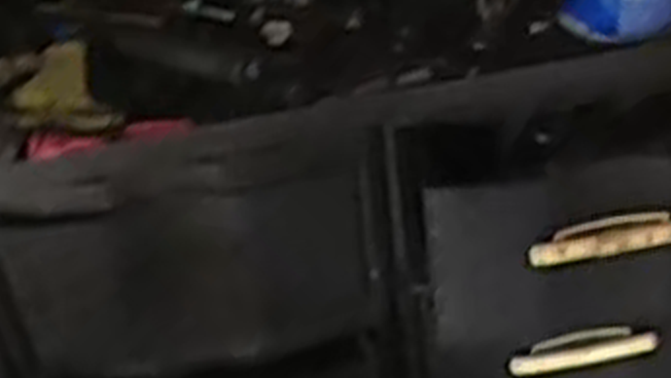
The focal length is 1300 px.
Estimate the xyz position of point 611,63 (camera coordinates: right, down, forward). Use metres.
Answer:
(0.235, -0.107, 1.093)

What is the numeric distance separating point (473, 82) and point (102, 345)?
0.41 metres

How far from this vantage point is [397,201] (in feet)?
3.77

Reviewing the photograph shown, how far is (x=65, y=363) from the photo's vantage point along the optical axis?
117.3 cm

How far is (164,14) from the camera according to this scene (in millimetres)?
1142

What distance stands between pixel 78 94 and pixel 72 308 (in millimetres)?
215

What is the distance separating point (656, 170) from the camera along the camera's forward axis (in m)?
1.04

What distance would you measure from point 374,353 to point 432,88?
270 millimetres

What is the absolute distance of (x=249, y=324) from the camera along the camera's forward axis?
115.8 centimetres

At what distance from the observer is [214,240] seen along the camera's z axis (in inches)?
42.74

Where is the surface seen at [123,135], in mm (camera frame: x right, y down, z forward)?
(-163, -41, 1013)

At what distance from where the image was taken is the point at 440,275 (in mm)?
1083

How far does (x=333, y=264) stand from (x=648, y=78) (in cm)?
31.9

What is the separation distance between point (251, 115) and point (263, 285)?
17.9 centimetres

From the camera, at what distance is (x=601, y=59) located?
3.557 feet

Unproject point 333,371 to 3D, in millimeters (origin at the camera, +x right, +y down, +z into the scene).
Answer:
(-1, 167, 1192)

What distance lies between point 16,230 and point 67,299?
92mm

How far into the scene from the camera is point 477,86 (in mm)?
1061
